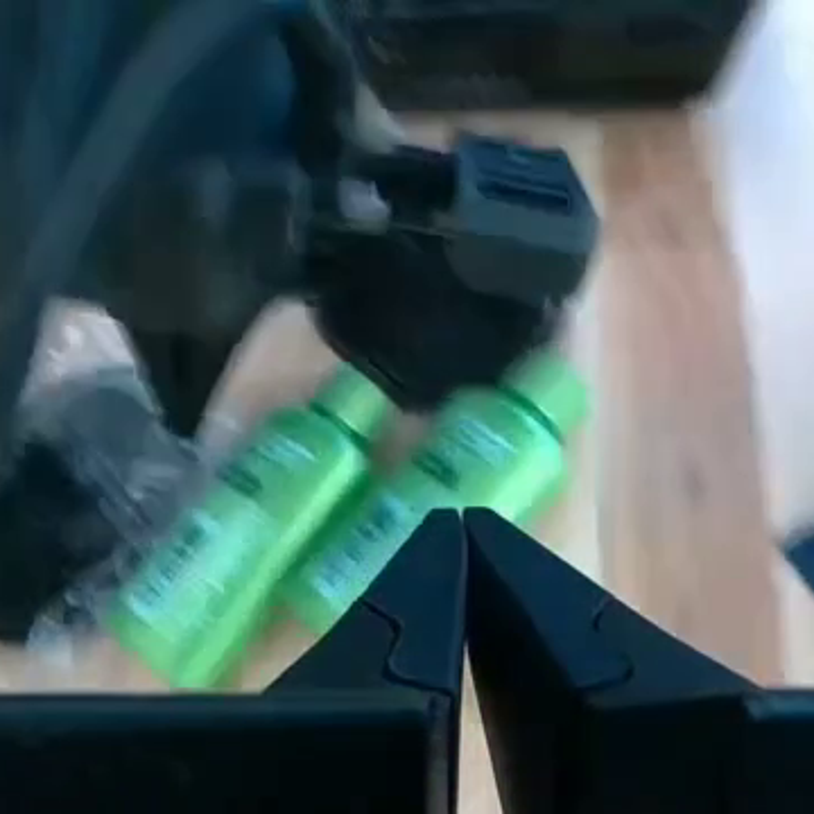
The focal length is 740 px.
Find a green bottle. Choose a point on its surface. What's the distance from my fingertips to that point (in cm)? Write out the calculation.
Where the fingertips would meet: at (472, 530), depth ≈ 10.9 cm
Green bottle: at (184, 618), depth ≈ 18.9 cm
Ahead = object depth - fingertip depth = 18.9 - 10.9 = 8.0 cm
Right of the fingertips ≈ -6.6 cm
Down from the fingertips ≈ 3.6 cm
Total distance = sqrt(ahead^2 + right^2 + down^2) = sqrt(8.0^2 + (-6.6)^2 + 3.6^2) = 11.0 cm
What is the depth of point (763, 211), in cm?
24.2
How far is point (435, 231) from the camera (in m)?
0.154
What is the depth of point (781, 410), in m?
0.208
